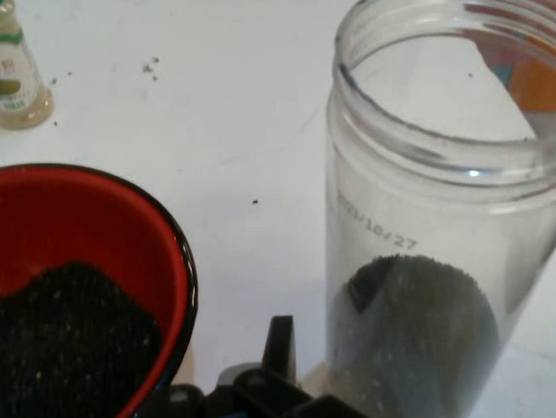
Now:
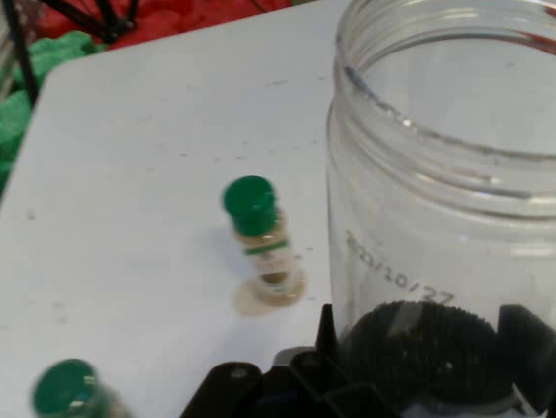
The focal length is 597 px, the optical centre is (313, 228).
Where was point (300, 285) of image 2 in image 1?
[42, 105]
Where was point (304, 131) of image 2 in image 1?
out of view
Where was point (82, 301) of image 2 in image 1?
out of view
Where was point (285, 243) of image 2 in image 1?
[13, 40]
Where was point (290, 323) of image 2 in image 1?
[24, 147]
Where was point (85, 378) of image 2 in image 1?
out of view
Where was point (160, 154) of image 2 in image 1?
out of view
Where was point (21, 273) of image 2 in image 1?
out of view
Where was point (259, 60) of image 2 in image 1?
out of view
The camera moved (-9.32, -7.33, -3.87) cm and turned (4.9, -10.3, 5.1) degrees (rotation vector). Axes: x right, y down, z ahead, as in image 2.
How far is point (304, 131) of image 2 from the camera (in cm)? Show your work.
In image 1: out of view, so can't triangulate
Estimated depth ≈ 59.0 cm
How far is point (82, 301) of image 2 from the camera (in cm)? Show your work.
In image 1: out of view, so can't triangulate
Estimated depth ≈ 49.4 cm
